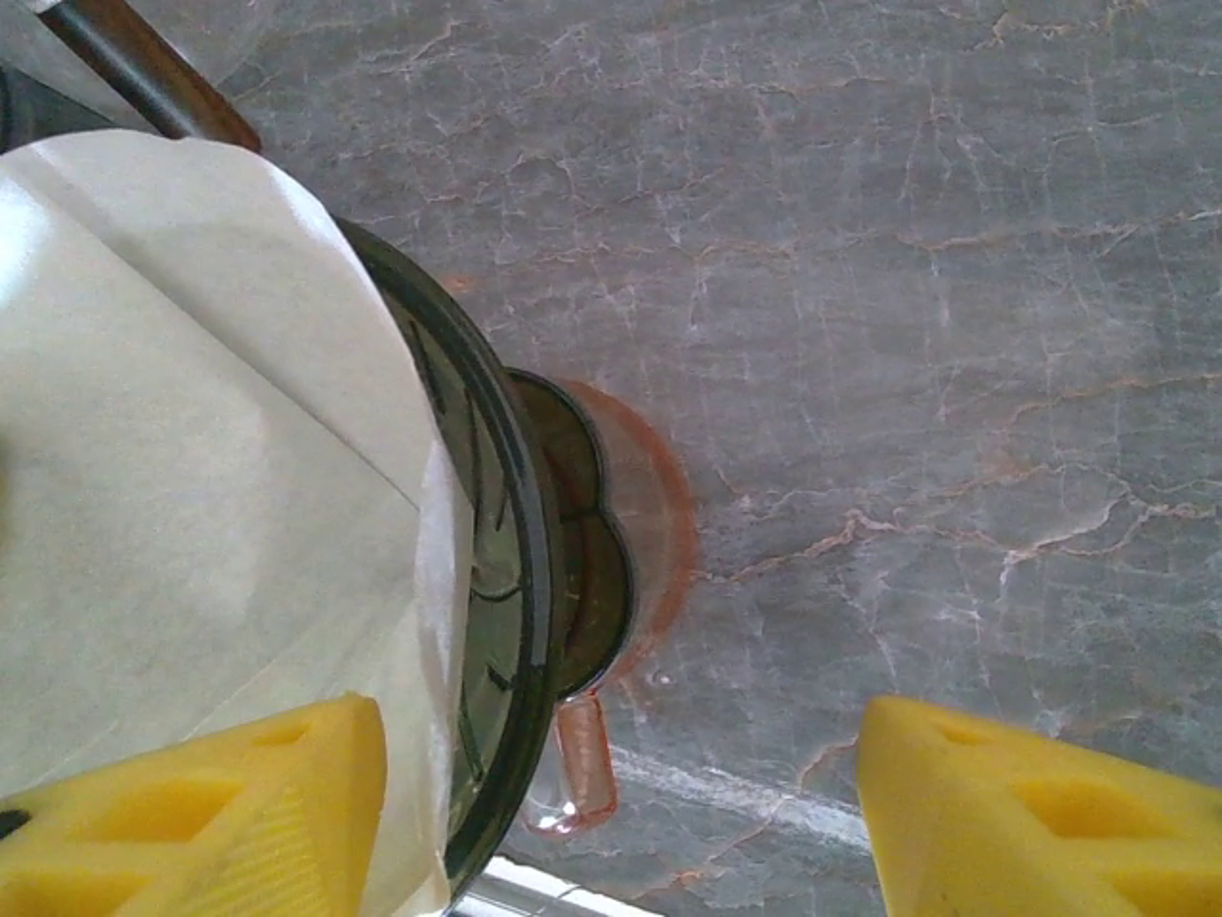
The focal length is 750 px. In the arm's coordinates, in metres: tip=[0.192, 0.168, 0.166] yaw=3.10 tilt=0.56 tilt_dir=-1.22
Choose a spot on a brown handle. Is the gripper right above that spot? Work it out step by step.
Brown handle: pixel (104, 33)
Where the gripper would land: (730, 589)
Gap right in the picture ≈ -0.166 m
Gap up in the picture ≈ 0.159 m
Picture right, in the arm's axes = (cos(yaw), sin(yaw)) = (cos(3.10), sin(3.10)) = (-0.999, 0.042)
Picture up, in the arm's axes = (-sin(yaw), cos(yaw)) = (-0.042, -0.999)
Move = gap right × picture right + gap up × picture up = -0.166 × (-0.999, 0.042) + 0.159 × (-0.042, -0.999) = (0.159, -0.166) m
New position = tip + move = (0.192, 0.168) + (0.159, -0.166) = (0.351, 0.002) m
Distance to move = √(0.159² + (-0.166)²) = 0.230 m
Lined up (within 0.02 m)? 0.230 ≥ 0.02, so no
